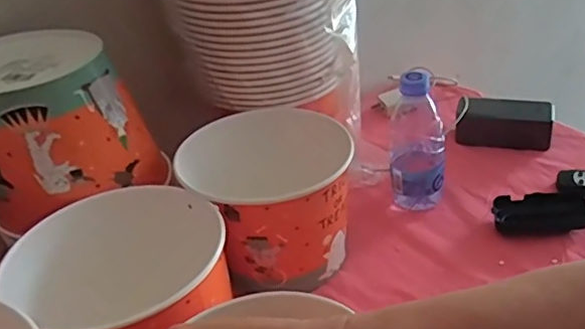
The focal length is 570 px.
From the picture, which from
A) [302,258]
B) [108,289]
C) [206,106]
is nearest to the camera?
[108,289]

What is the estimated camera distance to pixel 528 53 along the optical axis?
1487 mm

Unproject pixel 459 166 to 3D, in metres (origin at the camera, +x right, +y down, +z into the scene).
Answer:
(0.214, 0.002, 0.704)

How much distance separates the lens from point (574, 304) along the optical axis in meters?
0.287

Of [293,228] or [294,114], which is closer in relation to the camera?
[293,228]

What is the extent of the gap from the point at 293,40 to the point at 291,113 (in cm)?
7.1

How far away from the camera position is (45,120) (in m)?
0.520

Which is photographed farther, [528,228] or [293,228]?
[528,228]

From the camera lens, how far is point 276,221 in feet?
1.716

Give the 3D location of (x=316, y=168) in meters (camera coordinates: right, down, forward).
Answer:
(0.027, 0.005, 0.568)

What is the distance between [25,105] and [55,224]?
0.317 feet

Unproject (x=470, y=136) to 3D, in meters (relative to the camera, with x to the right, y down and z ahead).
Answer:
(0.239, -0.039, 0.739)

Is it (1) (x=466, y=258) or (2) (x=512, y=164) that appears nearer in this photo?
(1) (x=466, y=258)

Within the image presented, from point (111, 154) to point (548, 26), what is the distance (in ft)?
4.084

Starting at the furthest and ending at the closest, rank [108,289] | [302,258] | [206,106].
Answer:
[206,106], [302,258], [108,289]

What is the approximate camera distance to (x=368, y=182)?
70.5 centimetres

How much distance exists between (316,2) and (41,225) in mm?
320

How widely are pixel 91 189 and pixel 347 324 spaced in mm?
328

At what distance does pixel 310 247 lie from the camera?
55.4 centimetres

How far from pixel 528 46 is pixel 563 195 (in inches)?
38.33

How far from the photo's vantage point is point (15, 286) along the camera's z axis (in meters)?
0.465

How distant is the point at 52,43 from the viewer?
0.589m

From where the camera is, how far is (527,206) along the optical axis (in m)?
0.608
